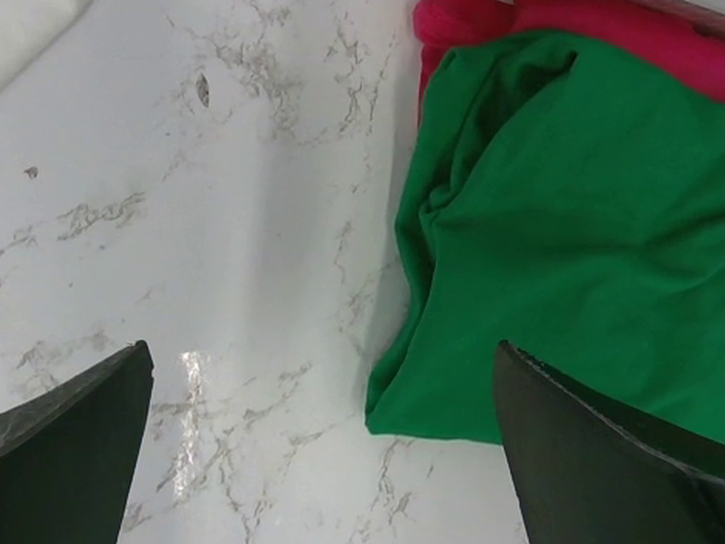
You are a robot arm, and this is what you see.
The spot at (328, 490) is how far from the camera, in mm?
About 302 mm from the camera.

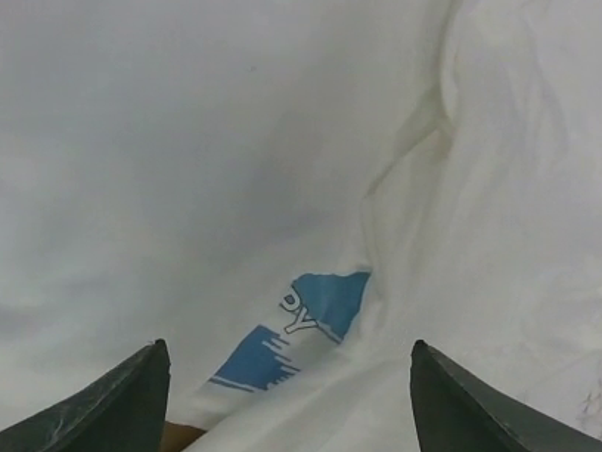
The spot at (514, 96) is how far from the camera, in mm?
About 251 mm from the camera.

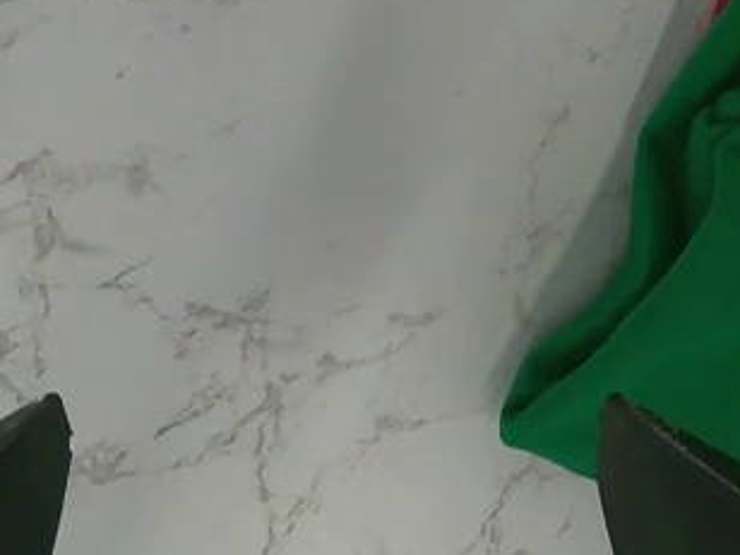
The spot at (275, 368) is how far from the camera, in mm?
About 275 mm from the camera.

